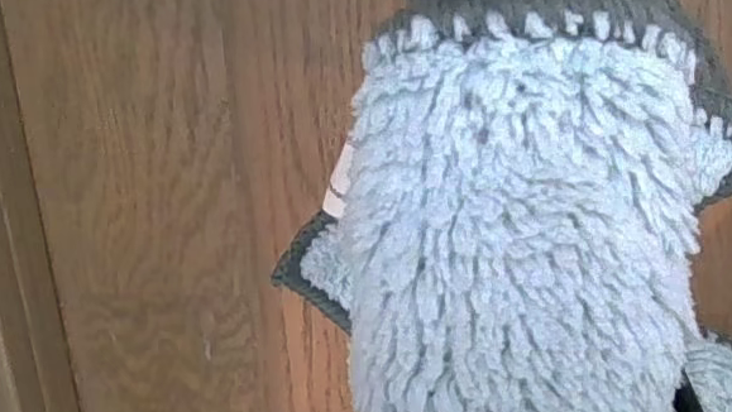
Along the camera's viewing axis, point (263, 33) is 45 cm out.
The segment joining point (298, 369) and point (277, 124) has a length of 15 cm.
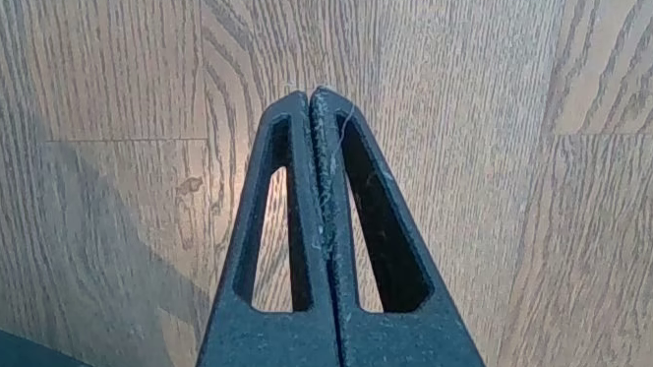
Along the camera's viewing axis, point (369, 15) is 43 cm out.
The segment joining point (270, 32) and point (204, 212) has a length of 15 cm.
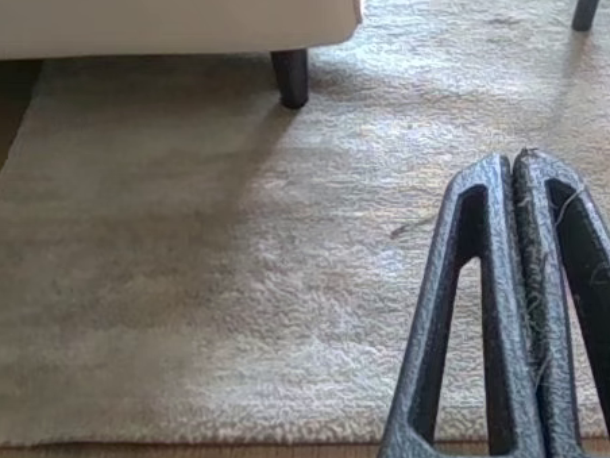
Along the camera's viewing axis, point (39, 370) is 89 cm out.
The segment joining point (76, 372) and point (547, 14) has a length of 73 cm.
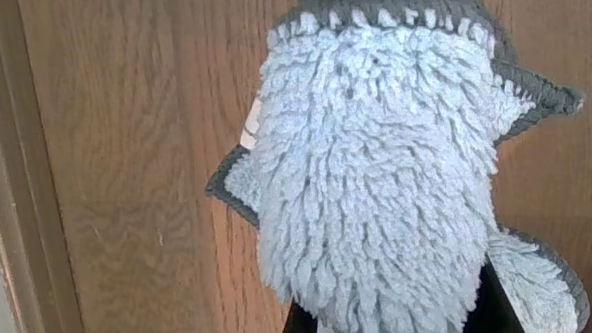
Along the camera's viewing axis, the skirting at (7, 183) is 44 cm out.
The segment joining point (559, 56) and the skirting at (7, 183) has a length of 43 cm.
